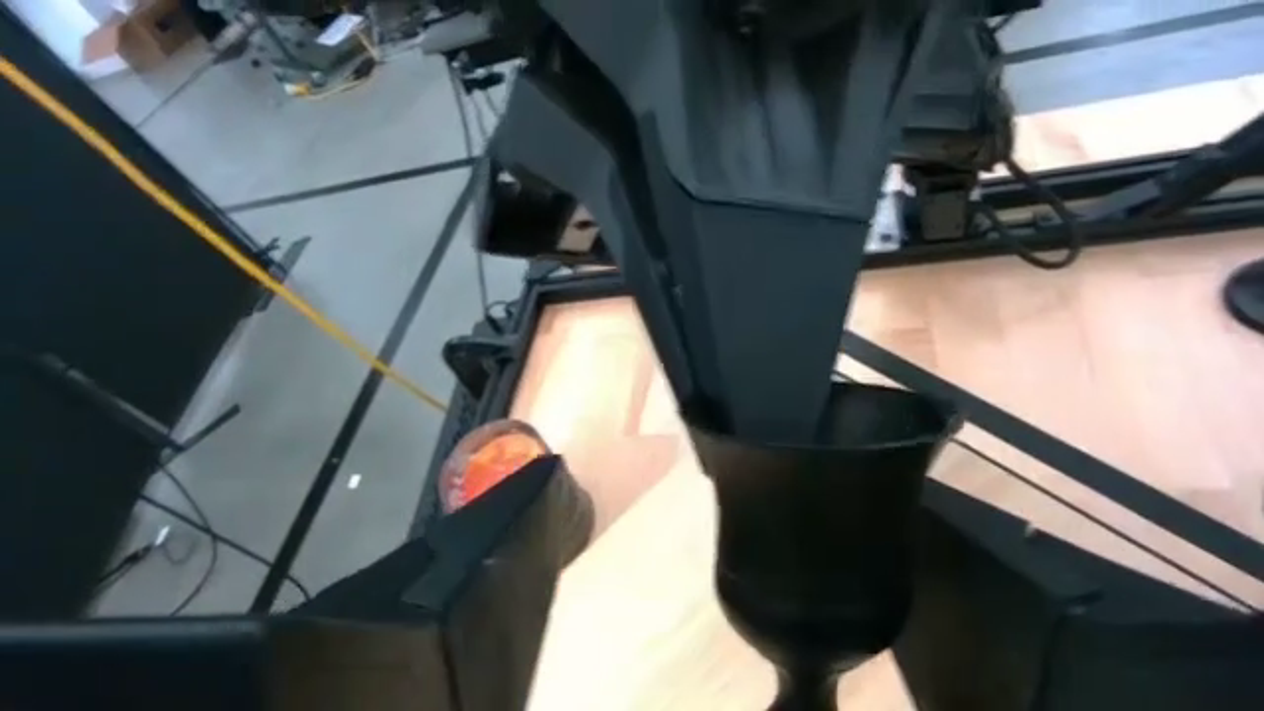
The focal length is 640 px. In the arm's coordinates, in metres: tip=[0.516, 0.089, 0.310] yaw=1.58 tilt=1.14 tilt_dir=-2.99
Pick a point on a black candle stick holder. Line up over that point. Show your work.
Black candle stick holder: pixel (818, 496)
Where the gripper would land: (696, 473)
Error right in the image ≈ 0.019 m
Error up in the image ≈ -0.025 m
Image right, in the arm's axes = (cos(yaw), sin(yaw)) = (cos(1.58), sin(1.58)) = (-0.009, 1.000)
Image up, in the arm's axes = (-sin(yaw), cos(yaw)) = (-1.000, -0.009)
Move = error right × image right + error up × image up = 0.019 × (-0.009, 1.000) + (-0.025) × (-1.000, -0.009) = (0.025, 0.019) m
New position = tip + move = (0.516, 0.089) + (0.025, 0.019) = (0.541, 0.108) m
Distance to move = √(0.025² + 0.019²) = 0.031 m
Already lined up (within 0.02 m)? 0.031 ≥ 0.02, so no
